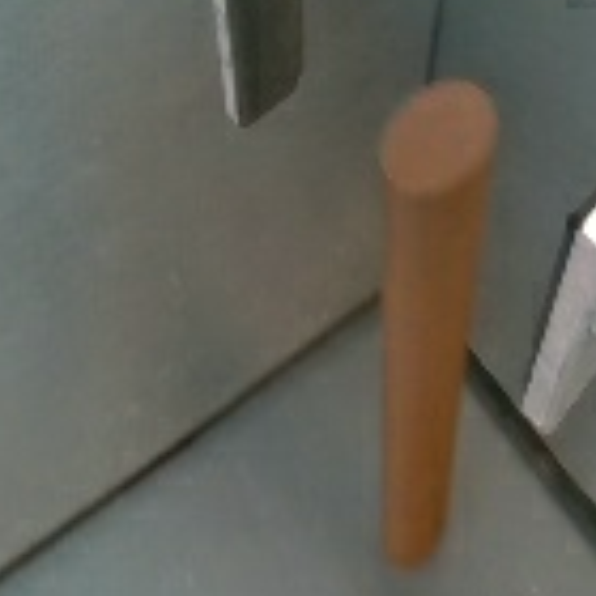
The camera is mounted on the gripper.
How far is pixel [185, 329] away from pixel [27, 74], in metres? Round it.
Best guess: 0.10 metres.
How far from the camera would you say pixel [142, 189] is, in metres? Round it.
About 0.29 metres.
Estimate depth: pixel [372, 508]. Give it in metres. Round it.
The camera is 0.28 metres from pixel [372, 508].
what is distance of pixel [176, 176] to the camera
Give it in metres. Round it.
The camera is 0.29 metres from pixel [176, 176].
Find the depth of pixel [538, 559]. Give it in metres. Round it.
I'd say 0.26 metres.
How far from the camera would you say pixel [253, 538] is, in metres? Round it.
It's 0.28 metres away.
